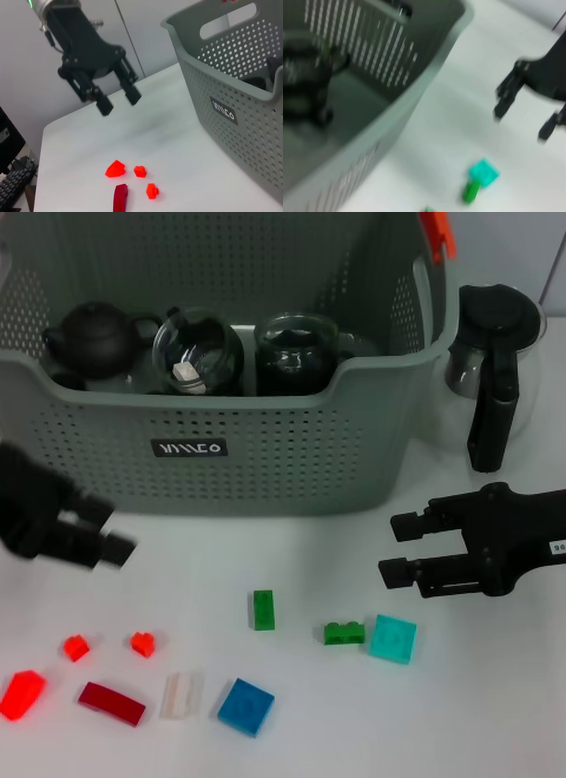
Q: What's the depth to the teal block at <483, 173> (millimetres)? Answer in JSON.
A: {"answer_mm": 407}
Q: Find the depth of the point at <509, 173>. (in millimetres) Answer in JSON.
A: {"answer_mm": 438}
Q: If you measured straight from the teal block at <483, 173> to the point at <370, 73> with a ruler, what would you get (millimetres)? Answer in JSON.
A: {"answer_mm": 202}
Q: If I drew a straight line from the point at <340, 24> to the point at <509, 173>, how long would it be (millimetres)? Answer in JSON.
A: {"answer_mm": 301}
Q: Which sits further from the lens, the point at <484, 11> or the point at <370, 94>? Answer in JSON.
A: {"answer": "point at <484, 11>"}
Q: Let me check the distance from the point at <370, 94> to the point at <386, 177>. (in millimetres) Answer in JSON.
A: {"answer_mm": 130}
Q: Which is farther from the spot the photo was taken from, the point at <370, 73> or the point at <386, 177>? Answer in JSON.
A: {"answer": "point at <370, 73>"}
